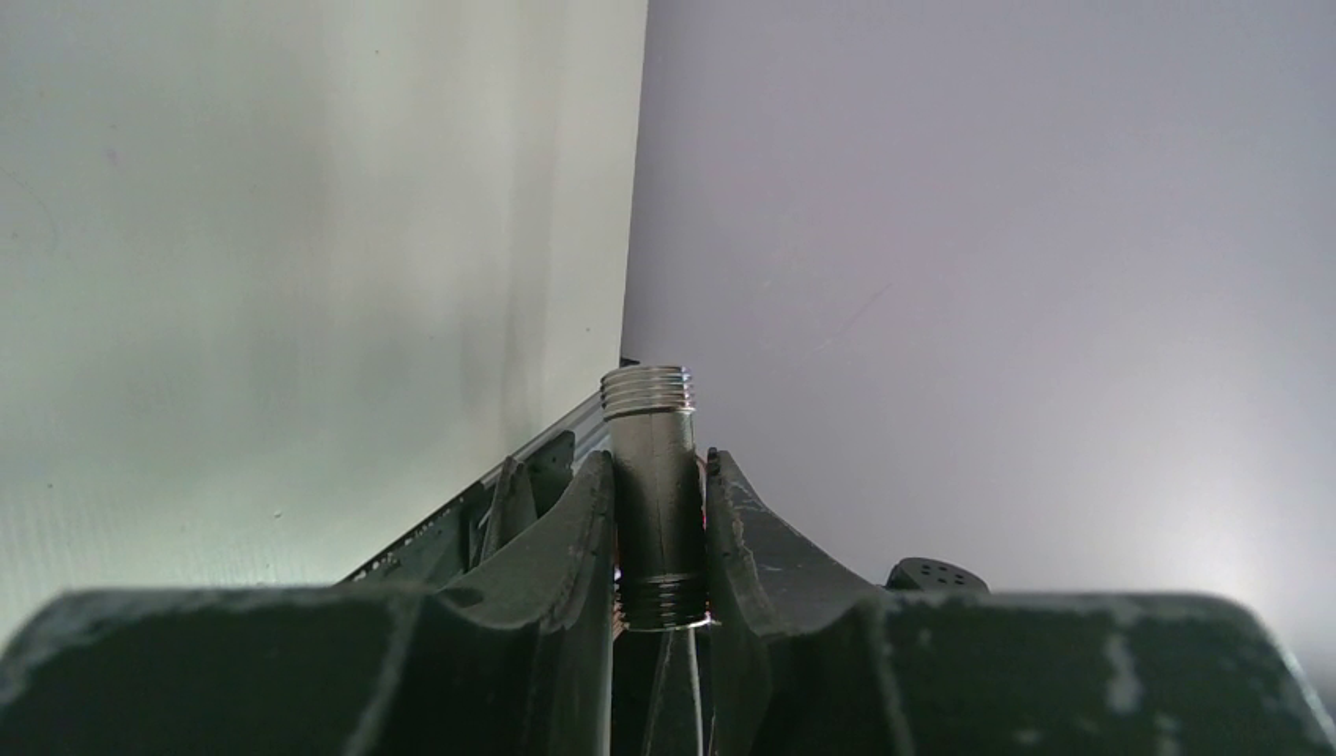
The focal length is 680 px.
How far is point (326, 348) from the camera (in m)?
0.381
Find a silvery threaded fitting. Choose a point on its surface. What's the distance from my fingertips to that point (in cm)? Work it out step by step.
Where the fingertips would meet: at (664, 461), depth ≈ 14.9 cm
Silvery threaded fitting: at (646, 397), depth ≈ 13.1 cm
Ahead = object depth − fingertip depth = 13.1 − 14.9 = -1.8 cm
Right of the fingertips ≈ -0.3 cm
Down from the fingertips ≈ -1.4 cm
Distance = √(ahead² + right² + down²) = √((-1.8)² + (-0.3)² + (-1.4)²) = 2.3 cm
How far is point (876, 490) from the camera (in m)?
0.862
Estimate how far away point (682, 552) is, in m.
0.087
